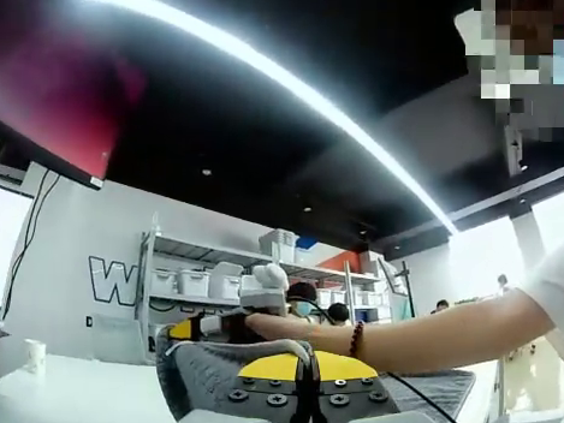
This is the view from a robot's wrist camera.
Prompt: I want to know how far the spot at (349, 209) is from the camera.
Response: 13.7 ft

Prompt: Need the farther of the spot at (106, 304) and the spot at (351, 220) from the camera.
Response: the spot at (351, 220)

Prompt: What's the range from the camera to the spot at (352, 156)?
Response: 10.2 ft

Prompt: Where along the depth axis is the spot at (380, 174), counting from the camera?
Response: 11.3 ft

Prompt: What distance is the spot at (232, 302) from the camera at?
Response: 8.0 ft

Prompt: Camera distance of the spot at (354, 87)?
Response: 7.4 ft

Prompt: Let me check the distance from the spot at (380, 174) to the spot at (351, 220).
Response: 4.1 ft

